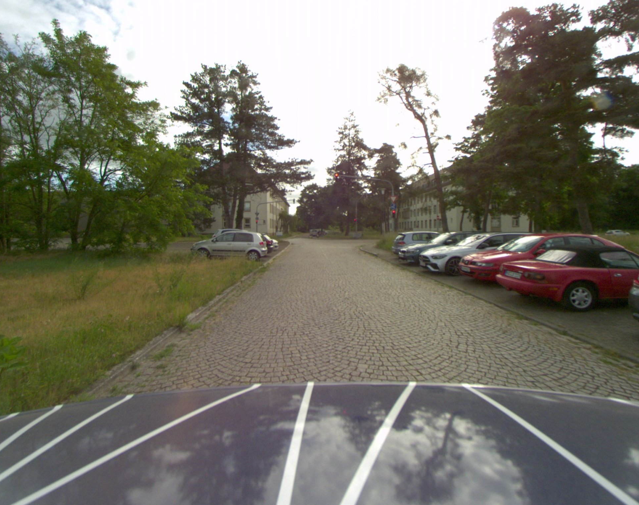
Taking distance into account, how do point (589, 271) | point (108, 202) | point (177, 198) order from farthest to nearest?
1. point (177, 198)
2. point (108, 202)
3. point (589, 271)

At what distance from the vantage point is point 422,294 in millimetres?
8209

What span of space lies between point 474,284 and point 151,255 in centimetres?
1318

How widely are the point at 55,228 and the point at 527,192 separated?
70.0ft

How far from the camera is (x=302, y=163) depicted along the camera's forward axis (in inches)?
1350

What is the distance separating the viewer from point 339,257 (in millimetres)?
18189

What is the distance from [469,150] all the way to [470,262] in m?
36.5

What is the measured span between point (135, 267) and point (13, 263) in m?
4.03

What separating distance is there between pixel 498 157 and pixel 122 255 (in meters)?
19.1

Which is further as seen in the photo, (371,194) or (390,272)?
(371,194)

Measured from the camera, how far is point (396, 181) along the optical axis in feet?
166

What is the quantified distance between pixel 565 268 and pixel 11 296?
12741mm

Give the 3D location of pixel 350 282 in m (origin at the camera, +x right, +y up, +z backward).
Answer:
(0.97, -0.93, -9.61)

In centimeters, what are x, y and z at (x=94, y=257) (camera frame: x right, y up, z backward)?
(-928, -17, -1227)

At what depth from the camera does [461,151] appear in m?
39.7

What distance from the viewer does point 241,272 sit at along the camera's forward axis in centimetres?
1072

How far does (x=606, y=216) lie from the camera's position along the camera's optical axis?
247 ft

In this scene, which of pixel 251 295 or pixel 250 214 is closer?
pixel 251 295

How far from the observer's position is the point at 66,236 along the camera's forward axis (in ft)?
48.6

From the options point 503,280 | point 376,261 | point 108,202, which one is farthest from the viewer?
point 376,261

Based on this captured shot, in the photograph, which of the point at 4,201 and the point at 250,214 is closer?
the point at 4,201

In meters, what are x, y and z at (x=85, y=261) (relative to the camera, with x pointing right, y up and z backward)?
(-9.22, -0.33, -11.70)

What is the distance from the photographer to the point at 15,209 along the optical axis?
14.0 meters
